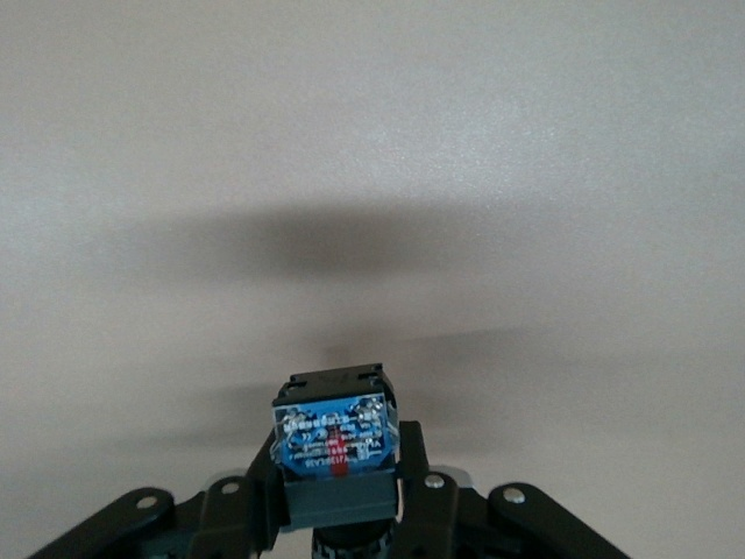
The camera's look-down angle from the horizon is 80 deg.
